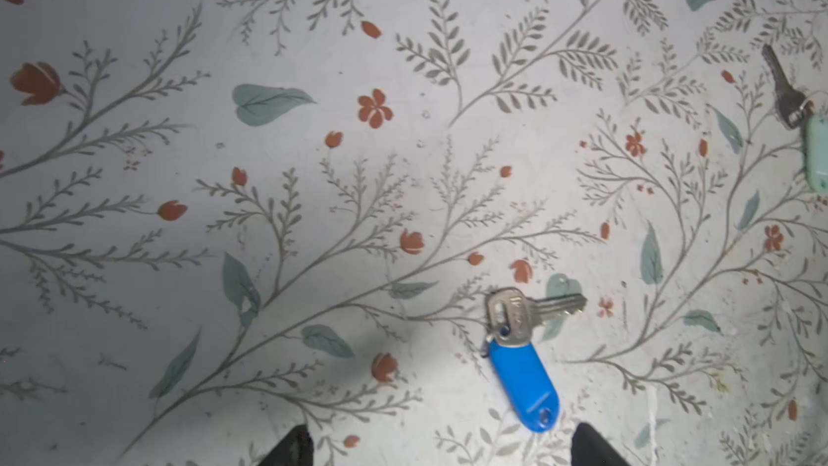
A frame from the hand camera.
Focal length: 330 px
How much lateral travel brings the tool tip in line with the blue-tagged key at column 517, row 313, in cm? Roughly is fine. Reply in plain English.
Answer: The left-right offset of the blue-tagged key at column 517, row 313 with respect to the end effector is 4 centimeters right.
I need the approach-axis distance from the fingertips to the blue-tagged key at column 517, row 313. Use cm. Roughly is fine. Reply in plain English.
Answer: Counting only the direction the gripper points, the blue-tagged key at column 517, row 313 is ahead of the jaw tips by 7 centimeters.
